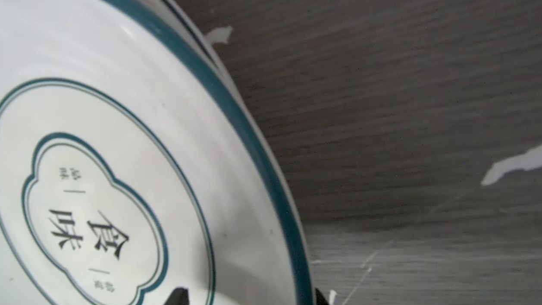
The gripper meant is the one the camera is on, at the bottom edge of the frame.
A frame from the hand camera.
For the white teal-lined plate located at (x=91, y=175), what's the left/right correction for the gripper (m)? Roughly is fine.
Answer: It's 0.06 m left.
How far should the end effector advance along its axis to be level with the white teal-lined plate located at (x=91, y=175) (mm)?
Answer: 32 mm or so.
